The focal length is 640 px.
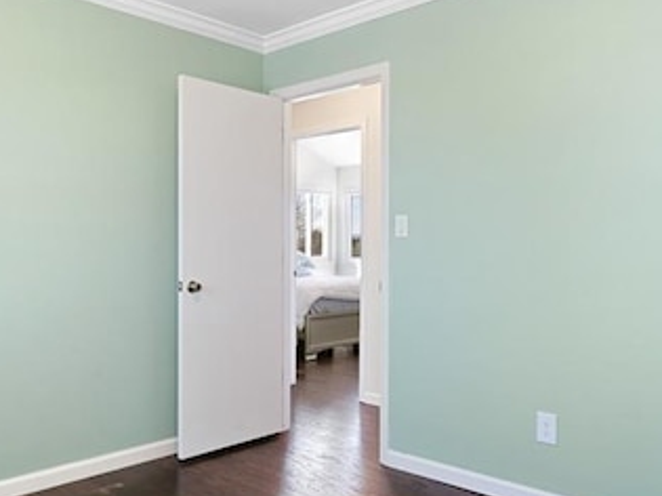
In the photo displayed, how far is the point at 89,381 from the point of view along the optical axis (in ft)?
9.79

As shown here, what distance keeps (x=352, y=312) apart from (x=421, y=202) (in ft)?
11.8

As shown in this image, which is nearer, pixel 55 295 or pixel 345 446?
pixel 55 295

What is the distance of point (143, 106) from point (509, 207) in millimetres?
1865

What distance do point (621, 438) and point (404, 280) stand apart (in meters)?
1.14

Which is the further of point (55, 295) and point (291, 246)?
point (291, 246)

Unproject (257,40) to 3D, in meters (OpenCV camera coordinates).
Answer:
(-0.45, -1.24, 3.85)

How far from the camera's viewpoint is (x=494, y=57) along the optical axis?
9.55 feet

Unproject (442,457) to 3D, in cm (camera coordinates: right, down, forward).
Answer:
(52, 99, 305)

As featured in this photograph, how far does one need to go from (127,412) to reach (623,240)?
7.85 ft

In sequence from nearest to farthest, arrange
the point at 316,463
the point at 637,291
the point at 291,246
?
the point at 637,291 < the point at 316,463 < the point at 291,246

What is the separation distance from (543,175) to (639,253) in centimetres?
49

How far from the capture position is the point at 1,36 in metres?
2.67

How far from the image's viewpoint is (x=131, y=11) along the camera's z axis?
317 centimetres

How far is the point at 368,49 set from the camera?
11.0 feet

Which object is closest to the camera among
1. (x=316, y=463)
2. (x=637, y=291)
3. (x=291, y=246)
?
(x=637, y=291)

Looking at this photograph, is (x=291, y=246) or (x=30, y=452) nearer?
(x=30, y=452)

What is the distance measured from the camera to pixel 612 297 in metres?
2.59

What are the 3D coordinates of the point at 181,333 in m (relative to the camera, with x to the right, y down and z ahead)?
(-0.78, 0.44, 3.22)

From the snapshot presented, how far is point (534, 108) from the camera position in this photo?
2.79m

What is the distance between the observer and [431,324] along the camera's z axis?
3098mm

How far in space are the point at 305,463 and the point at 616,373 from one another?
60.8 inches

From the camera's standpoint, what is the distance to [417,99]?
3.17 meters
